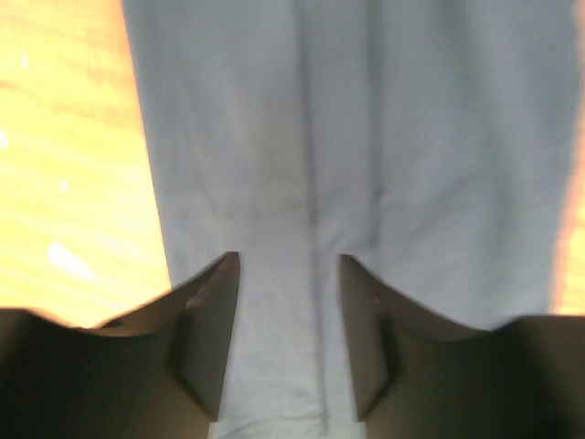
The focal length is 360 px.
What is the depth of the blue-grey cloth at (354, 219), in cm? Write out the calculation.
True span ≈ 24.6 cm
Endpoints: (161, 219), (558, 219)
Apparent span = 558 - 161 = 397 px
Distance from the camera = focal length × true span / apparent span = 360 × 24.6 / 397 = 22.3 cm
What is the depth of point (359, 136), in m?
0.203
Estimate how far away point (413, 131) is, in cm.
20.4
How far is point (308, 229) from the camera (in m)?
0.226
